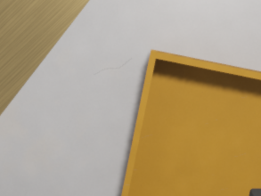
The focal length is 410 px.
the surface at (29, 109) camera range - 327 mm
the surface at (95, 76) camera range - 320 mm
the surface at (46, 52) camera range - 319 mm
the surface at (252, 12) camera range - 305 mm
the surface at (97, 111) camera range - 324 mm
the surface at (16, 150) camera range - 332 mm
